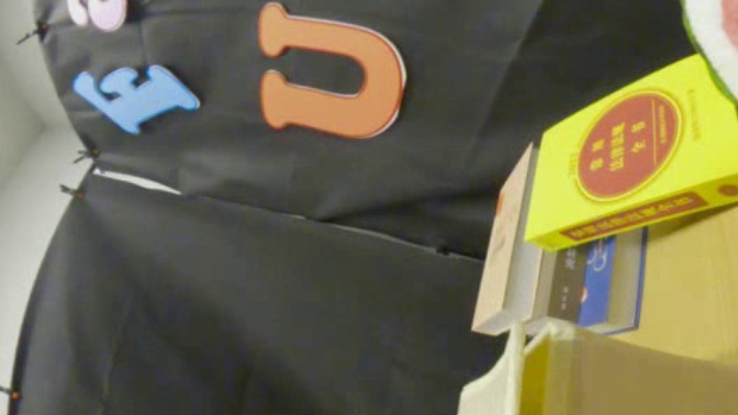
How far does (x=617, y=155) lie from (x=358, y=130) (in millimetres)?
584

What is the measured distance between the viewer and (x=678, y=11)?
0.448 meters

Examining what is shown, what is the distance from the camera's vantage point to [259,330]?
105.4 centimetres

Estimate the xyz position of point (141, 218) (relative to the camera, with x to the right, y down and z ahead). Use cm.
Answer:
(-73.5, -1.7, 131.0)

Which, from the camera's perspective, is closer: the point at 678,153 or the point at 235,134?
the point at 678,153

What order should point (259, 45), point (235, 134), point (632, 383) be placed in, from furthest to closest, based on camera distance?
point (235, 134), point (259, 45), point (632, 383)

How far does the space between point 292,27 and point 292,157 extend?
38.7cm

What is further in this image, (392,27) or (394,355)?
(394,355)

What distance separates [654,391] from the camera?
0.457ft

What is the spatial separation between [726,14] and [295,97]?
0.779 metres

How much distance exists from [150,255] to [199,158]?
0.349 m

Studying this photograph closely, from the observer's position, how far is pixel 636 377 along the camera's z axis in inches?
5.60

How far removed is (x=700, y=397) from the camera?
14.1 cm

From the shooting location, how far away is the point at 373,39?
713 mm

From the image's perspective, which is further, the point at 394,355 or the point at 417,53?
the point at 394,355

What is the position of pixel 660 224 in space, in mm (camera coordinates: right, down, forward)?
(284, 5, 382)

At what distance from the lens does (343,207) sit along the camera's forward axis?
44.81 inches

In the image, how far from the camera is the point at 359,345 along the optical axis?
3.262ft

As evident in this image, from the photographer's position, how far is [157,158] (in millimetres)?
1253

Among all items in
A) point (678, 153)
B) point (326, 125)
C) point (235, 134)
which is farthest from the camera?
point (235, 134)

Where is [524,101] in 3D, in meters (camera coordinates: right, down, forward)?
(0.239, -0.213, 0.702)

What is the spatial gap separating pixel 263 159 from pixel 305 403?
66.3 cm

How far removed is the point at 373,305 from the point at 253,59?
68.9 cm
